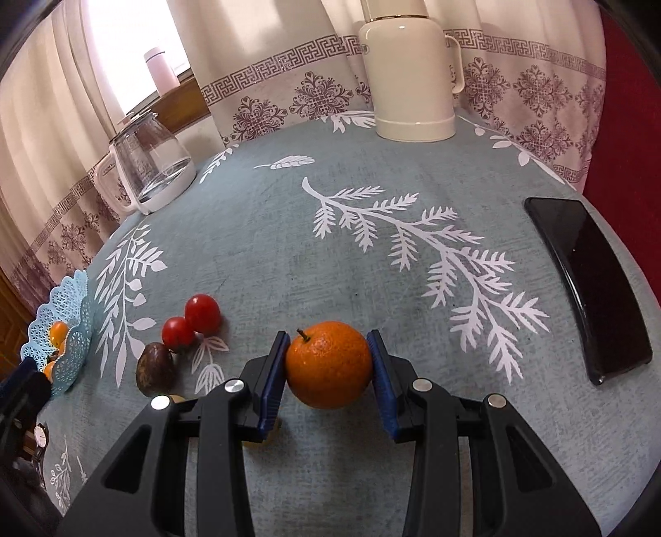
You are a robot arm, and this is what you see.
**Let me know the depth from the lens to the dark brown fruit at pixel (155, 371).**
13.5 centimetres

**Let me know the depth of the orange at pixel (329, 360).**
9.3 centimetres

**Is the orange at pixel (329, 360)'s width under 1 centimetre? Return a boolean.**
false

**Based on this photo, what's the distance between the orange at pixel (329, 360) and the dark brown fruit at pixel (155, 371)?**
13.1 centimetres

